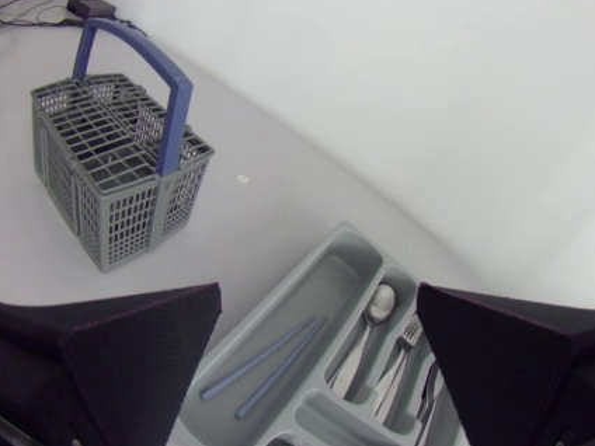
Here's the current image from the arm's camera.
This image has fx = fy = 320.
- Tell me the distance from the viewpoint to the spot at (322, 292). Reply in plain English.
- The spot at (322, 292) sits 424 millimetres from the camera.
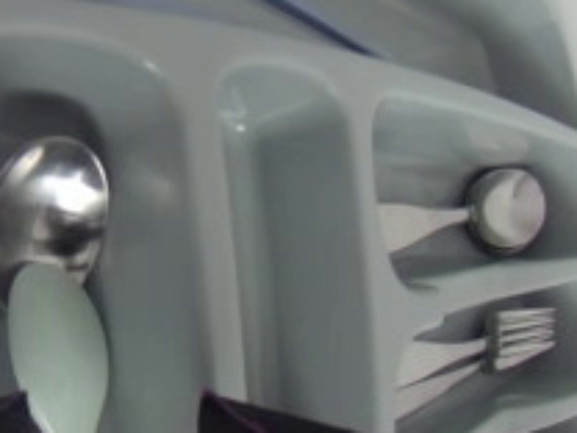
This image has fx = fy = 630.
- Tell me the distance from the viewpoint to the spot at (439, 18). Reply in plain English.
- The spot at (439, 18) sits 322 millimetres from the camera.
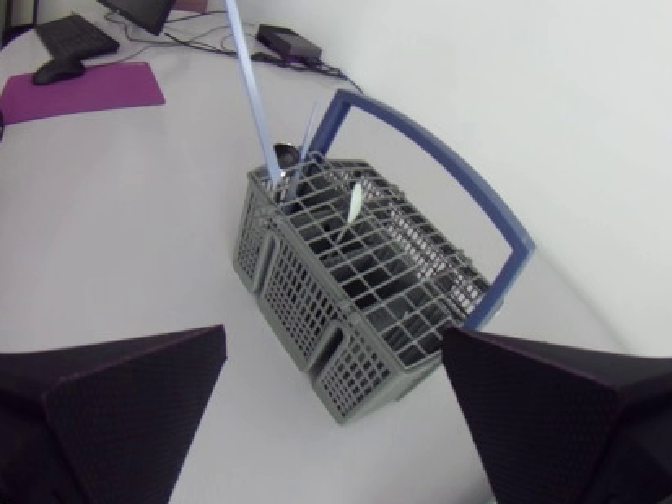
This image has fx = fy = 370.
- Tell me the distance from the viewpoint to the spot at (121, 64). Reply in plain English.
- The spot at (121, 64) sits 662 millimetres from the camera.
